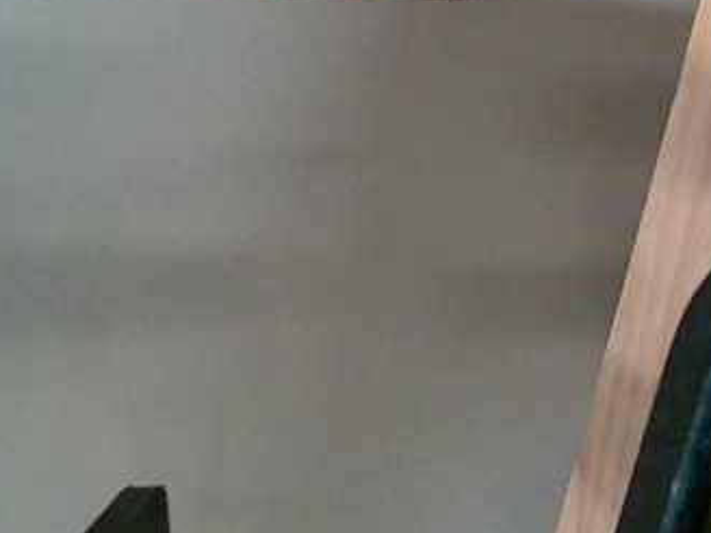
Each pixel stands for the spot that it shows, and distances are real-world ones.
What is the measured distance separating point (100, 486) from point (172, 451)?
36 mm

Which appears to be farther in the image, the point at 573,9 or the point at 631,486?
the point at 573,9

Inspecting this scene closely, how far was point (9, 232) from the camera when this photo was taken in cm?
36.9

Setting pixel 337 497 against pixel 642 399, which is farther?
pixel 337 497

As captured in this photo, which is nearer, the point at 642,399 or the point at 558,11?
the point at 642,399

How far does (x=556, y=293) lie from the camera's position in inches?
15.66

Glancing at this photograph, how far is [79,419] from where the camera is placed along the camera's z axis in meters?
0.40

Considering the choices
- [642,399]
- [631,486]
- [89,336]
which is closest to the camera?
[631,486]

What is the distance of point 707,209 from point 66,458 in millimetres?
322

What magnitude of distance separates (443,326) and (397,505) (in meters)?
0.10

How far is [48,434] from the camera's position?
1.329ft

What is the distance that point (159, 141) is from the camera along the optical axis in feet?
1.18

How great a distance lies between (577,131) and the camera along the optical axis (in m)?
0.37

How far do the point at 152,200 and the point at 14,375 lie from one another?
0.329ft

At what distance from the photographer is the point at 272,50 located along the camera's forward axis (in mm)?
348

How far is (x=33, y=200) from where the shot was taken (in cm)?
36.4

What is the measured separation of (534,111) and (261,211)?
0.13 metres

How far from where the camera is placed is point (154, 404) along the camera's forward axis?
40.3cm

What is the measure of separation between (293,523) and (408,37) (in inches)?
9.56

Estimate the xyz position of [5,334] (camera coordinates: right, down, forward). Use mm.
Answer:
(-147, 28, 386)

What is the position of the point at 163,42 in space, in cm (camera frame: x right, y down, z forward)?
(-7.6, -9.1, 34.4)

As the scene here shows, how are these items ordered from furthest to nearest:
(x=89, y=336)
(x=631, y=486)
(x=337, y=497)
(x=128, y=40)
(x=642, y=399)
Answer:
(x=337, y=497) → (x=89, y=336) → (x=128, y=40) → (x=642, y=399) → (x=631, y=486)

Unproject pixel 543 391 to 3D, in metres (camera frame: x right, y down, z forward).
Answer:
(0.094, 0.062, 0.417)
